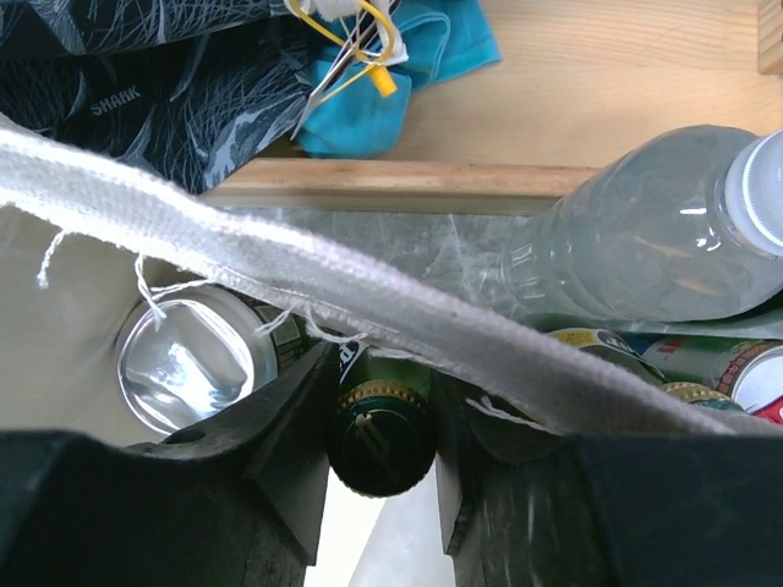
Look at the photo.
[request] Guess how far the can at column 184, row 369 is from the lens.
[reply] approx. 15.4 centimeters
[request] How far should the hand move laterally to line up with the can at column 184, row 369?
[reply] left 6.5 centimeters
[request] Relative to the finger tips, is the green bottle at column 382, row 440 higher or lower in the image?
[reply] lower
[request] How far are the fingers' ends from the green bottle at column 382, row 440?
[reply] approx. 3.9 centimeters
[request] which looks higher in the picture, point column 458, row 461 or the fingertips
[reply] the fingertips
